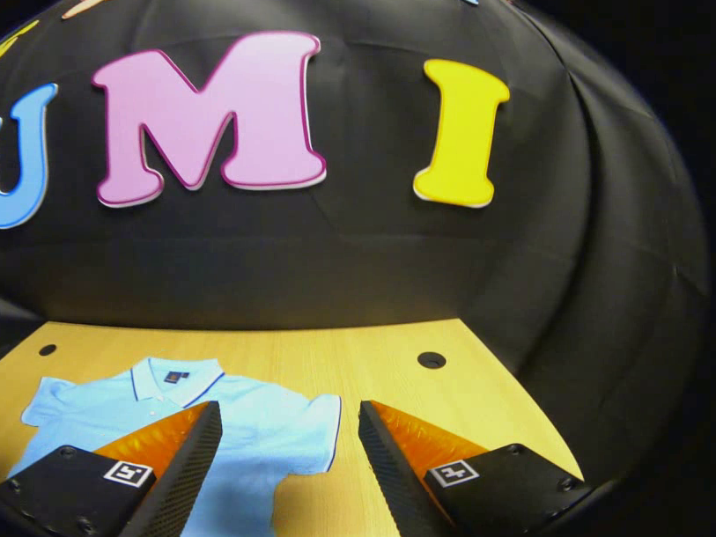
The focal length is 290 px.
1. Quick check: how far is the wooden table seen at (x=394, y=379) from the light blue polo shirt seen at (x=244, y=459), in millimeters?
Approximately 267 millimetres.
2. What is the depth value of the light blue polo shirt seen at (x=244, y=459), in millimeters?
Approximately 244 millimetres.
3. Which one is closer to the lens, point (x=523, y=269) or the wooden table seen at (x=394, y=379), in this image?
The wooden table seen at (x=394, y=379).
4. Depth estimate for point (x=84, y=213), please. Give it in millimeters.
Approximately 281 millimetres.
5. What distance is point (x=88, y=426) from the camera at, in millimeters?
Approximately 196 millimetres.
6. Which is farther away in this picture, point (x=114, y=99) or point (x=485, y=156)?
Point (x=485, y=156).
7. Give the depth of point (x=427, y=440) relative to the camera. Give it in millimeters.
Approximately 98 millimetres.
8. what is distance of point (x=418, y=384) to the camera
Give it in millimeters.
Approximately 416 millimetres.
